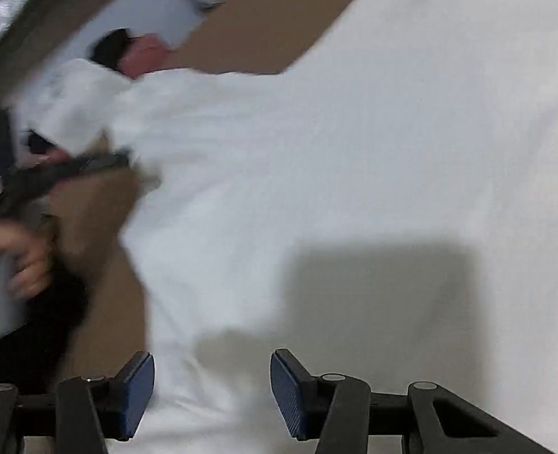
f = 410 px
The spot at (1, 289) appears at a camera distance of 23 cm.
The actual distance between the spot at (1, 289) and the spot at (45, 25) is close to 103 cm.
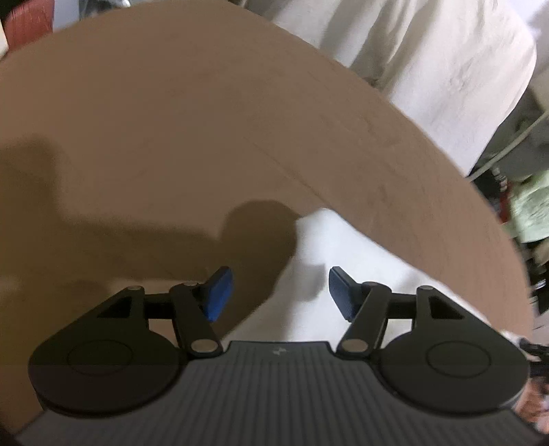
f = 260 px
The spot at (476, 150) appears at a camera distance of 66 cm.
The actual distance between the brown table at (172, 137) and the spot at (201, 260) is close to 14 cm.
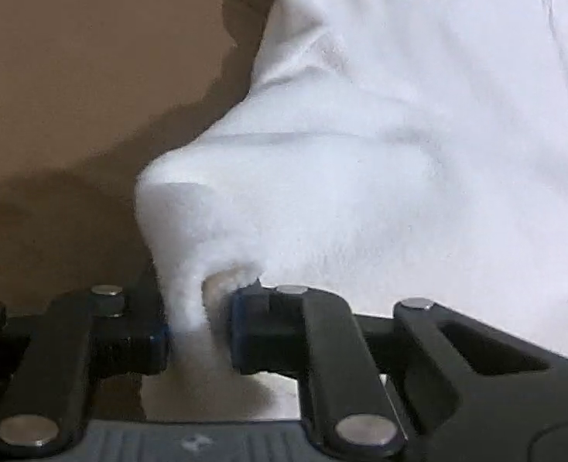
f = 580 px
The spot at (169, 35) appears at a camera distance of 29 cm.
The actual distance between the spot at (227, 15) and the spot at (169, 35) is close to 4 cm.
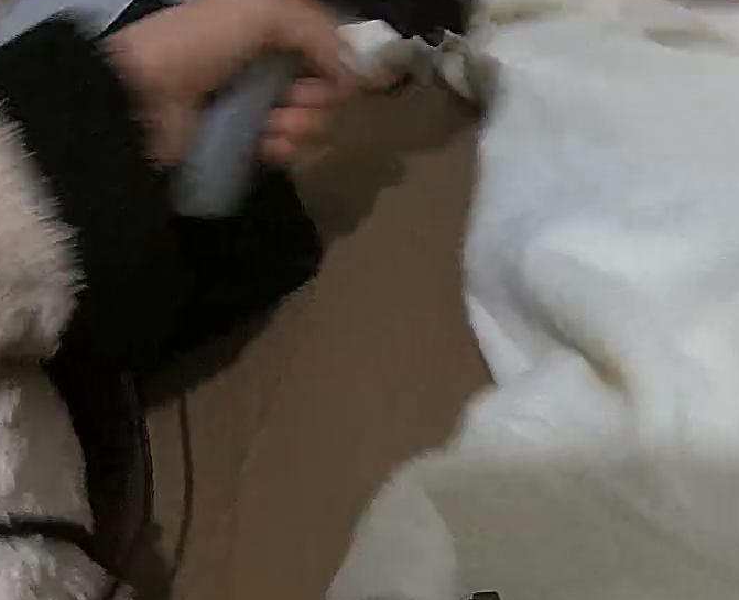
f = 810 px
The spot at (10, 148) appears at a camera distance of 24 cm.
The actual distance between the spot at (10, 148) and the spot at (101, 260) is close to 5 cm.
